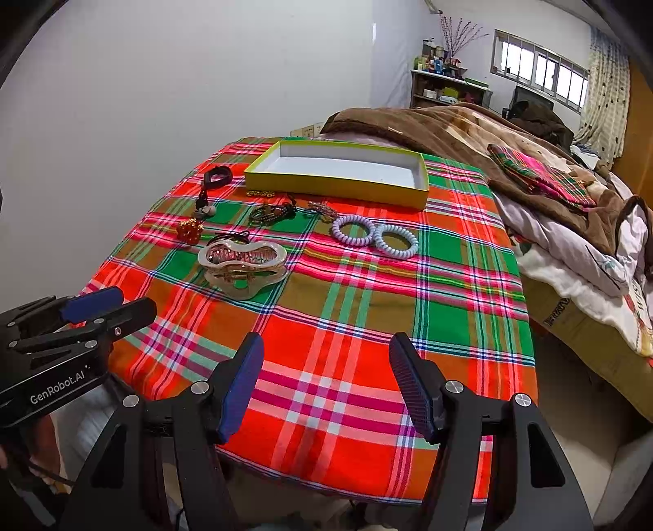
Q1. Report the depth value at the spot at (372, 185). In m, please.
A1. 0.322 m.

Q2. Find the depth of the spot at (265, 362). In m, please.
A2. 0.193 m.

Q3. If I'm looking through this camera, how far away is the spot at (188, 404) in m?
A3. 0.064 m.

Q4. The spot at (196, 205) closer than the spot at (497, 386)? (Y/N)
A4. N.

